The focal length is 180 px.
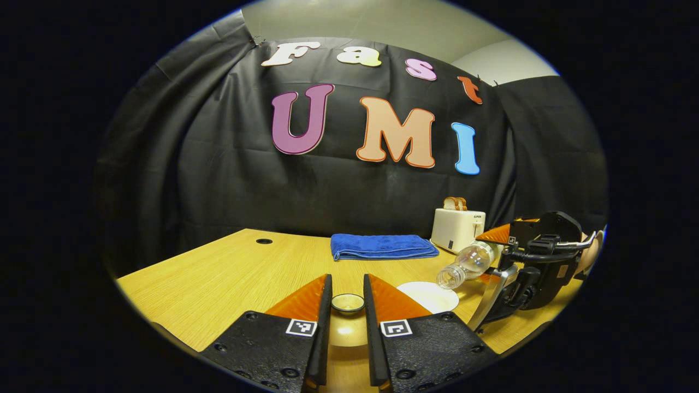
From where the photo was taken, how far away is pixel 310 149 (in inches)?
22.30

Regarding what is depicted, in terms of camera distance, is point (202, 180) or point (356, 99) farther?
point (356, 99)

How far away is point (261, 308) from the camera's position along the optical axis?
16.9 centimetres

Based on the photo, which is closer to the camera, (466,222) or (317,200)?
(466,222)

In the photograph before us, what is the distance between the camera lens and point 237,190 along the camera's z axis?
1.879 ft

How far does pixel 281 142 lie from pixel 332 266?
0.514 metres

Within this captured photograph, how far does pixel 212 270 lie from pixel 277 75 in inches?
34.58

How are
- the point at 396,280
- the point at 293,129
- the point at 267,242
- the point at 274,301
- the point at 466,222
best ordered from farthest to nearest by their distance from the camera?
the point at 293,129 → the point at 267,242 → the point at 466,222 → the point at 396,280 → the point at 274,301

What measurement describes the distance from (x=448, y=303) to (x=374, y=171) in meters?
0.544

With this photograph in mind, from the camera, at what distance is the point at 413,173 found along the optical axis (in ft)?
2.179

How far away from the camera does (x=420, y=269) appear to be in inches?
14.39

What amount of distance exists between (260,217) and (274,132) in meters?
0.380

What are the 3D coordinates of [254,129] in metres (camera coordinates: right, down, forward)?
(-0.373, -0.316, 0.569)

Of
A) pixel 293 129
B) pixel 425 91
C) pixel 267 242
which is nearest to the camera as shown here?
pixel 267 242

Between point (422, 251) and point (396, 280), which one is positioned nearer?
point (396, 280)

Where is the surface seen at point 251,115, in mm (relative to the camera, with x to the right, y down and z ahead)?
(-396, -389, 557)

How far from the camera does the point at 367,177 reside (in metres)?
0.639

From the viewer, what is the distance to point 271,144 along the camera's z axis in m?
0.597

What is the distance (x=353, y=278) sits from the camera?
316mm

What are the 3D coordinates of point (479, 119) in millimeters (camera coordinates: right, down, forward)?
(722, -501, 665)

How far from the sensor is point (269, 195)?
61.1 cm

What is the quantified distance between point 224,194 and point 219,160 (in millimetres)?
149

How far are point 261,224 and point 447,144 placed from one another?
0.897 meters
